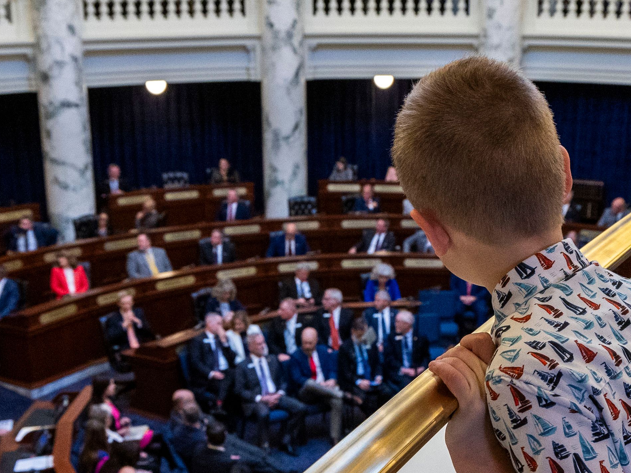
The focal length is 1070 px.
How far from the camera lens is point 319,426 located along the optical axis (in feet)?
32.6

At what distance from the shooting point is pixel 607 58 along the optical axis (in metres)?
15.7

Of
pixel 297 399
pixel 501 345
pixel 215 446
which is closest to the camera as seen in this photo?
pixel 501 345

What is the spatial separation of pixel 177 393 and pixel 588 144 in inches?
454

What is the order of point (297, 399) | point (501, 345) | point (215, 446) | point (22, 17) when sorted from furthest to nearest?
point (22, 17)
point (297, 399)
point (215, 446)
point (501, 345)

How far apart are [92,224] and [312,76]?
4742mm

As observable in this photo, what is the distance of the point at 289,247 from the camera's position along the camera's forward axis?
12.6m

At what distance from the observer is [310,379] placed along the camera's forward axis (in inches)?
380

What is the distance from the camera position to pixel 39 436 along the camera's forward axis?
7.85m

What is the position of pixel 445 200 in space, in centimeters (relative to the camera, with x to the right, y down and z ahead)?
(13, -4, 113)

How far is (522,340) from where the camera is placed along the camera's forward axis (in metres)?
1.07

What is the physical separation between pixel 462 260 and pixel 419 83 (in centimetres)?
20

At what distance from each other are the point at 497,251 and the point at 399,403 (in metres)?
0.19

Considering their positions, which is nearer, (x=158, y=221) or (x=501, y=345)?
(x=501, y=345)

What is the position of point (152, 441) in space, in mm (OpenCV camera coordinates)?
(-1280, 1612, 8254)

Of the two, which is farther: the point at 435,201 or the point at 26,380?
the point at 26,380

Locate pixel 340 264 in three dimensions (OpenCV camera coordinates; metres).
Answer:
(0.28, 0.32, 12.00)

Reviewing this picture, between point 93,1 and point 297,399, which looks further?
point 93,1

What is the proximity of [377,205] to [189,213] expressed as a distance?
2841 mm

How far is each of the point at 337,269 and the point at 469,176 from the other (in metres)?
10.9

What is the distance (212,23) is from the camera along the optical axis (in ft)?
51.3

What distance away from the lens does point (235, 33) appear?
1569 cm

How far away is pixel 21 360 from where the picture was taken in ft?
34.4
